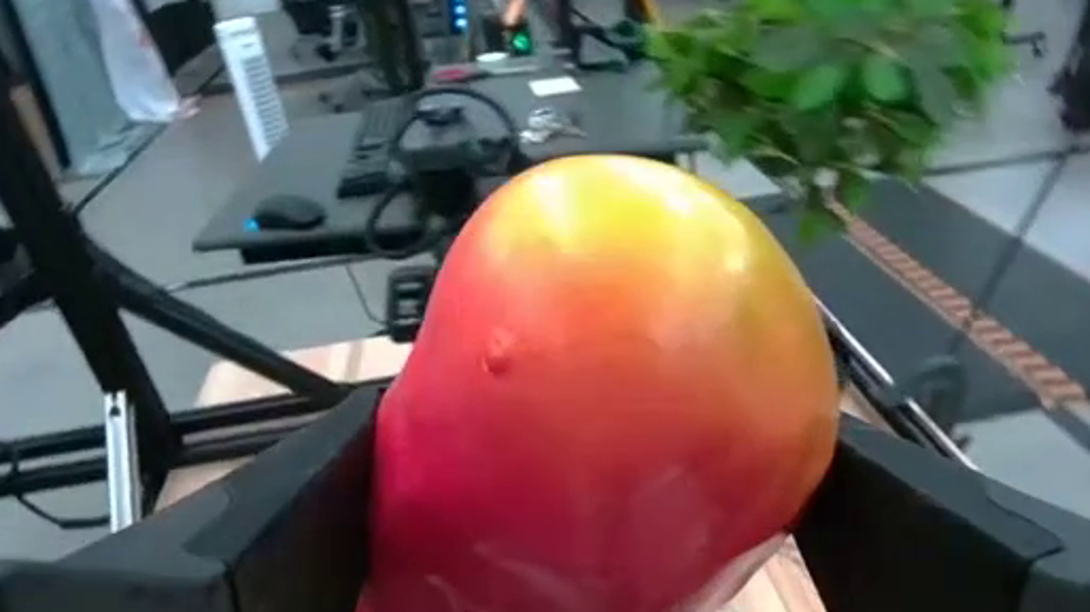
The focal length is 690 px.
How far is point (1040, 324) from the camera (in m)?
2.061
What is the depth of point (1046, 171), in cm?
291.4
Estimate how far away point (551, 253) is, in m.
0.080
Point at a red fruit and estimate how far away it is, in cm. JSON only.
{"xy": [608, 409], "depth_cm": 7.6}
